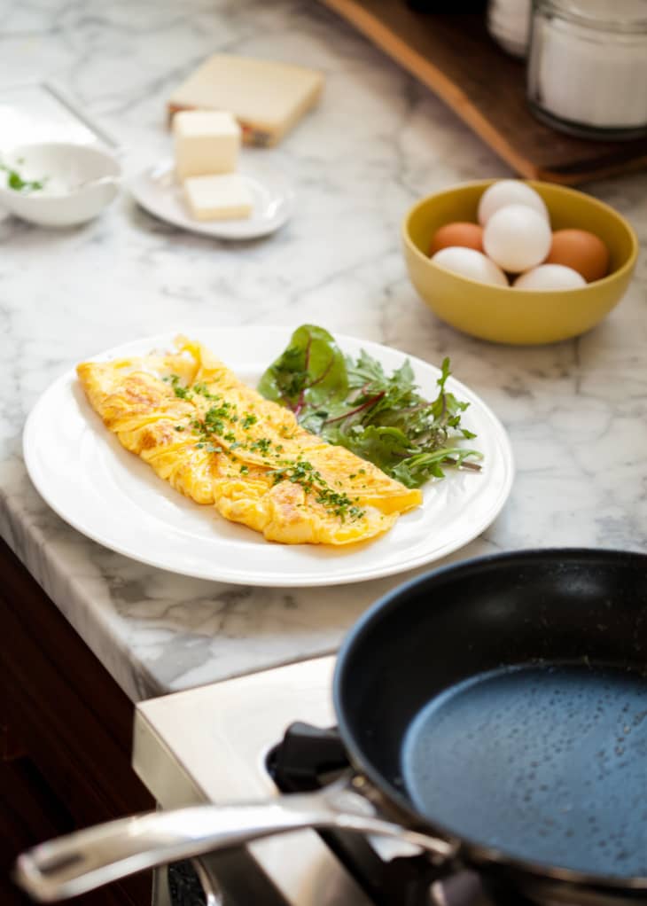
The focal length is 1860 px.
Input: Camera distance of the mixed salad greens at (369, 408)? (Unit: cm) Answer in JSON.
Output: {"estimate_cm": 116.9}
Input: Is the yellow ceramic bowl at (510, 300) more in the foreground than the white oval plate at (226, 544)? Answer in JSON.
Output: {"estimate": false}
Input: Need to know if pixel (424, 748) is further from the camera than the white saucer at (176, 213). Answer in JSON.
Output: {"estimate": false}
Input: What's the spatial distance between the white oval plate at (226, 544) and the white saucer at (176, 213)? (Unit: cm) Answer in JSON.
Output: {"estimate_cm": 44.8}
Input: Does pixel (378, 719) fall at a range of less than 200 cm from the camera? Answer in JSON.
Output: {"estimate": true}
